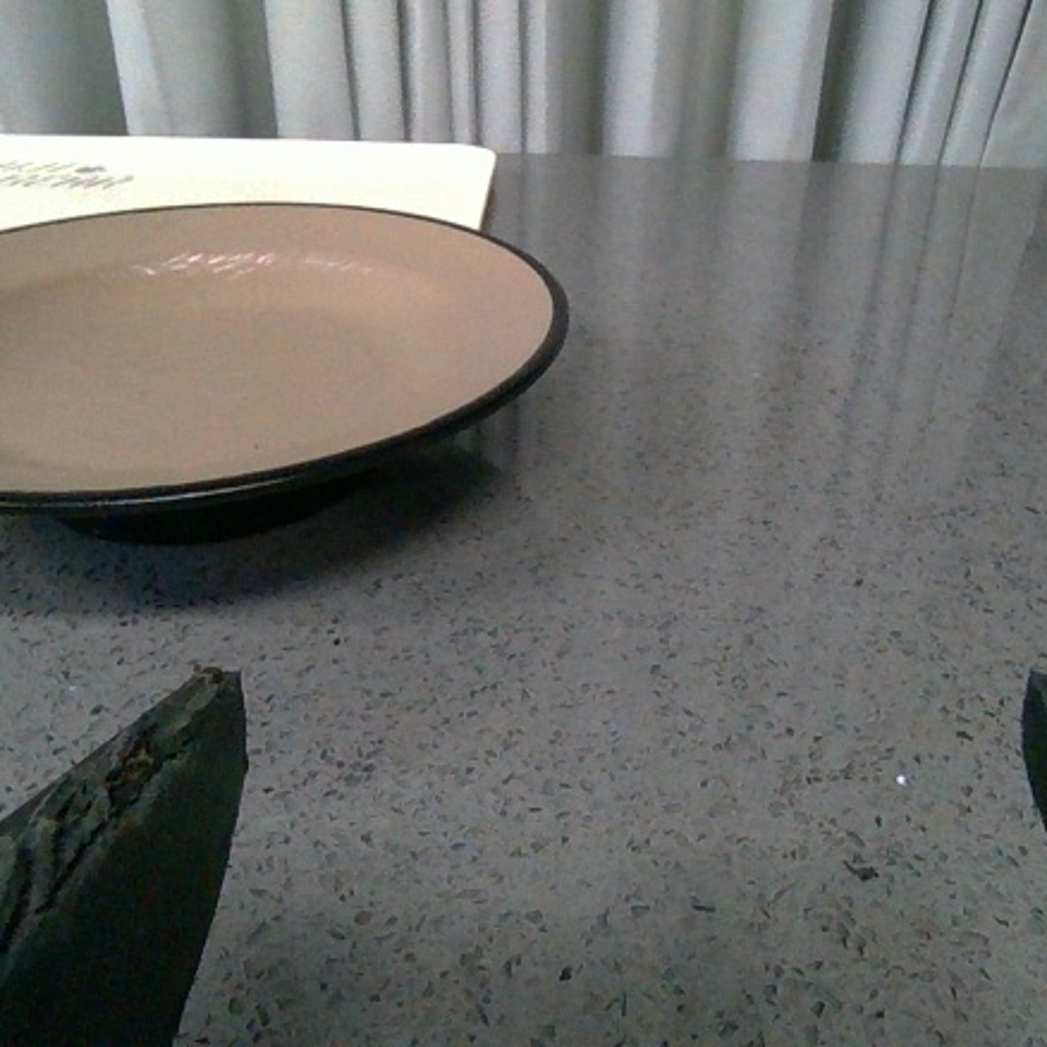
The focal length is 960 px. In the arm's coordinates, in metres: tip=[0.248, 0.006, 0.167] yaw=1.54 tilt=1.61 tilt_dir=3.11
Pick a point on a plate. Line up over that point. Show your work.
Plate: at (132, 357)
Spot straight below the gripper: below the picture
Offset right in the picture ≈ -0.139 m
Offset up in the picture ≈ 0.211 m
Picture right, in the arm's axes = (cos(yaw), sin(yaw)) = (cos(1.54), sin(1.54)) = (0.031, 1.000)
Picture up, in the arm's axes = (-sin(yaw), cos(yaw)) = (-1.000, 0.031)
Move = offset right × picture right + offset up × picture up = -0.139 × (0.031, 1.000) + 0.211 × (-1.000, 0.031) = (-0.215, -0.132) m
Goal = tip + move = (0.248, 0.006) + (-0.215, -0.132) = (0.033, -0.126) m
Distance to move = √((-0.215)² + (-0.132)²) = 0.252 m
Lined up before moving (within 0.02 m)? 0.252 ≥ 0.02, so no
